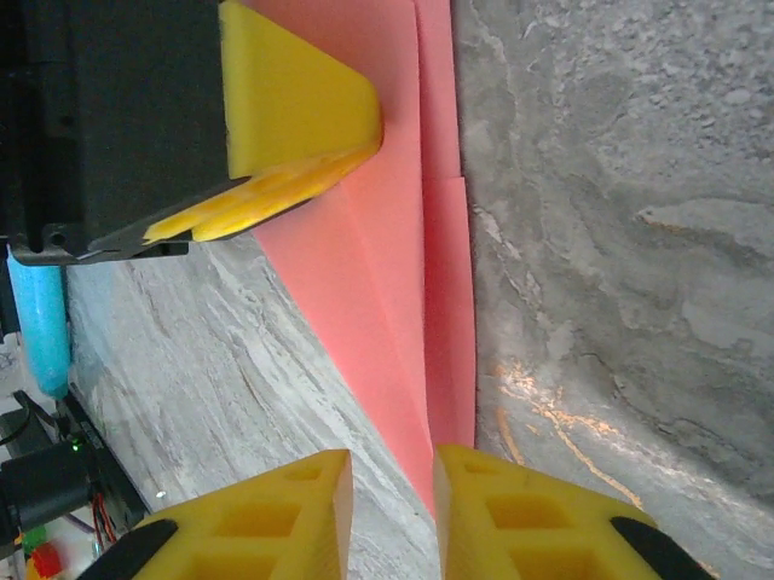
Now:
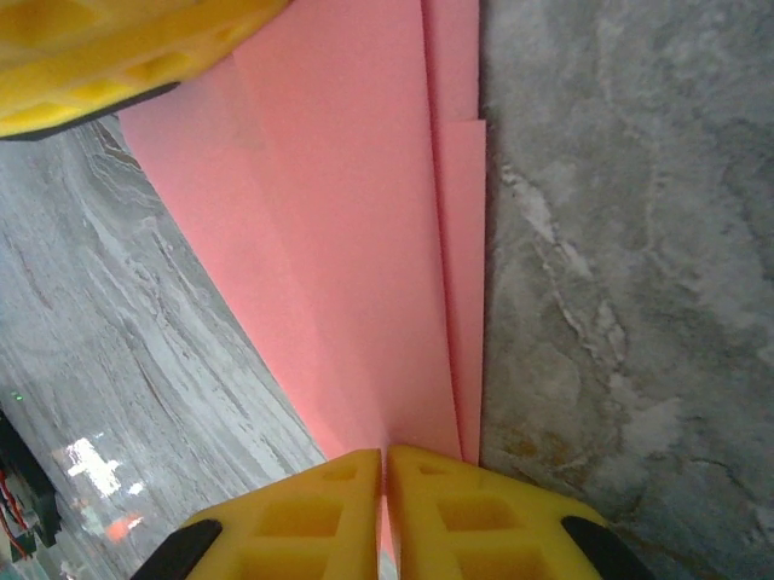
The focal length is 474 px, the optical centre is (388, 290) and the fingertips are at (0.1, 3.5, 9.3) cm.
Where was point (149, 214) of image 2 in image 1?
[260, 254]
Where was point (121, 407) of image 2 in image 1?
[221, 409]
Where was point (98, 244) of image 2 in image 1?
[218, 281]
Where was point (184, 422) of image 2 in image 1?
[273, 409]
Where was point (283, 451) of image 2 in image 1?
[348, 413]
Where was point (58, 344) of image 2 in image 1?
[172, 367]
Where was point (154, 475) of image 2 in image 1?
[243, 463]
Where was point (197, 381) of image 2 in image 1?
[286, 372]
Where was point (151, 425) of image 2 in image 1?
[245, 419]
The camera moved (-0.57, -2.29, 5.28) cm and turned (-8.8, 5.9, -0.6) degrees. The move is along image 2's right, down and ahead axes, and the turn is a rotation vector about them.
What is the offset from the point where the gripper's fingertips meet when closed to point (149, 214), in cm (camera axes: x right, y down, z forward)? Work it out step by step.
In image 1: (260, 254)
Lens distortion: small
Corrected for the turn = (260, 254) rotated by (8.8, -5.9, 0.6) degrees = (203, 175)
Shift in x = 203 - 149 = 54 px
Pixels from centre = 203 - 388 = -185 px
Depth = (focal length * move right - pixels from centre * move ahead) / shift = (474 * (-0.57) - (-185) * 5.28) / 54 = (-270.18 - (-976.8)) / 54 = 706.62 / 54 = 13.1 cm
Right of the camera = (x - centre x) * depth / focal length = (149 - 388) * 13.1 / 474 = -6.6 cm
Down from the camera = (y - centre y) * depth / focal length = (214 - 290) * 13.1 / 474 = -2.1 cm
Offset = (right, down, depth) - fingertips = (-6.6, -2.1, 13.1) - (0.1, 3.5, 9.3) = (-6.7, -5.6, 3.8) cm
Between the fingers? no
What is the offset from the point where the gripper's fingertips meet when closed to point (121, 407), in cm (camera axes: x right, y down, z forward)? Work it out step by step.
In image 1: (221, 409)
Lens distortion: small
Corrected for the turn = (221, 409) rotated by (8.8, -5.9, 0.6) degrees = (168, 335)
Shift in y = 335 - 407 = -72 px
Pixels from centre = 335 - 290 = 45 px
Depth = (focal length * move down - pixels from centre * move ahead) / shift = (474 * (-2.29) - 45 * 5.28) / (-72) = (-1085.46 - 237.6) / (-72) = -1323.06 / (-72) = 18.4 cm
Right of the camera = (x - centre x) * depth / focal length = (121 - 388) * 18.4 / 474 = -10.4 cm
Down from the camera = (y - centre y) * depth / focal length = (407 - 290) * 18.4 / 474 = 4.5 cm
Offset = (right, down, depth) - fingertips = (-10.4, 4.5, 18.4) - (0.1, 3.5, 9.3) = (-10.5, 1.0, 9.1) cm
Between the fingers? no
